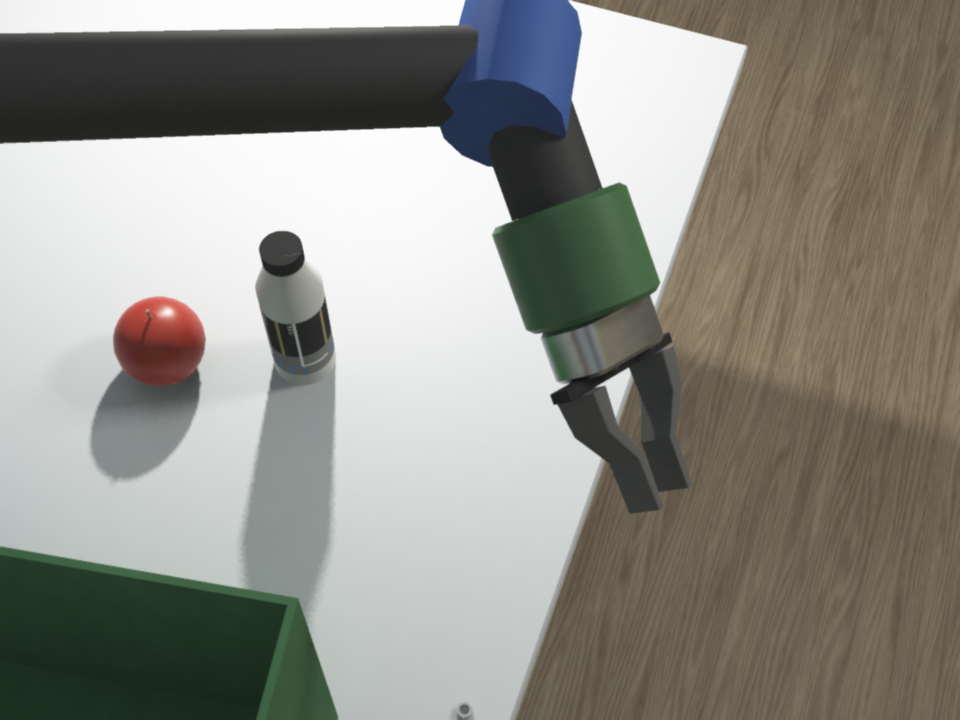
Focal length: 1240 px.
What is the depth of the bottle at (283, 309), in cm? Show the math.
True size ~ 4.7 cm
Edge pixels: (261, 314), (326, 300)
Apparent size = sqrt((326 - 261)**2 + (314 - 300)**2) = 66 px
Distance from the camera = focal length * true size / apparent size = 1240 * 4.7 / 66 = 88.3 cm
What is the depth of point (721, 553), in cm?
159.6
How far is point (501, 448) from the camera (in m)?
0.930
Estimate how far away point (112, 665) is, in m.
0.799
